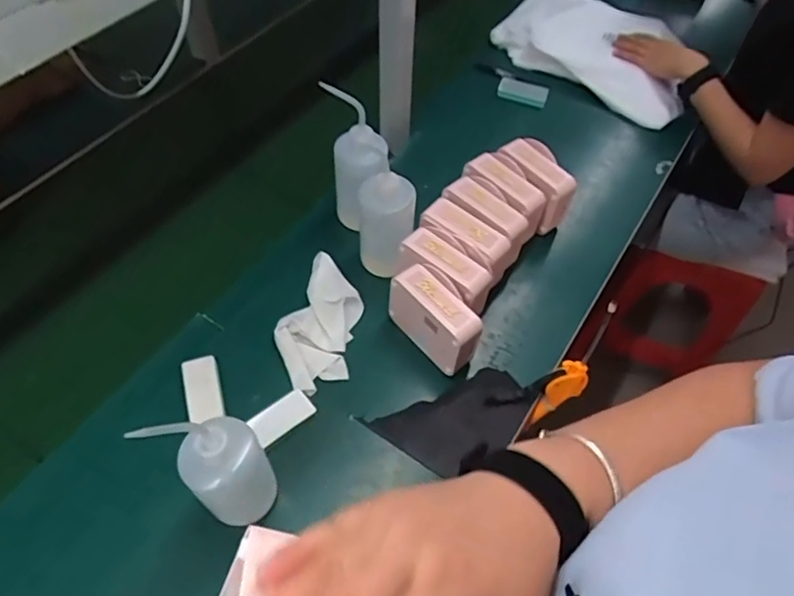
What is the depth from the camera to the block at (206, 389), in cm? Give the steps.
Edges: (197, 358), (208, 419)
Physical span across the line of sight ≈ 7.9 cm
Apparent span = √((208 - 197)² + (419 - 358)²) = 62 px
Focal length ≈ 570 px
Distance = focal length · physical span / apparent span = 570 · 7.9 / 62 = 72.6 cm
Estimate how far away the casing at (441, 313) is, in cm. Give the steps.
Edges: (391, 278), (471, 358)
Physical span across the line of sight ≈ 14.7 cm
Apparent span = √((471 - 391)² + (358 - 278)²) = 113 px
Distance = focal length · physical span / apparent span = 570 · 14.7 / 113 = 74.2 cm
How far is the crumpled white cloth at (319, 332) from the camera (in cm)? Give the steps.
Edges: (327, 253), (296, 389)
Physical span across the line of sight ≈ 19.2 cm
Apparent span = √((327 - 296)² + (389 - 253)²) = 139 px
Distance = focal length · physical span / apparent span = 570 · 19.2 / 139 = 78.7 cm
